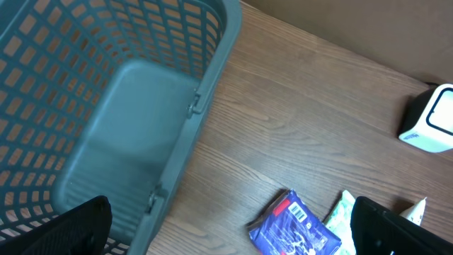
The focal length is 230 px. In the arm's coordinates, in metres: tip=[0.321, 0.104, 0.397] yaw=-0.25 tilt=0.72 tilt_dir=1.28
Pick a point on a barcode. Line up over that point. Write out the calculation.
Barcode: at (294, 208)
Going straight down, the gripper lands at: (218, 194)
Error right in the image ~ 0.141 m
Error up in the image ~ -0.024 m
Image right, in the arm's axes = (cos(yaw), sin(yaw)) = (cos(-0.25), sin(-0.25)) = (0.969, -0.247)
Image up, in the arm's axes = (-sin(yaw), cos(yaw)) = (0.247, 0.969)
Move = error right * image right + error up * image up = 0.141 * (0.969, -0.247) + (-0.024) * (0.247, 0.969) = (0.131, -0.058) m
New position = tip + move = (0.321, 0.104) + (0.131, -0.058) = (0.452, 0.046) m
Length of the move = sqrt(0.131**2 + (-0.058)**2) = 0.143 m
Lined up before the move (within 0.02 m)? 0.143 >= 0.02, so no
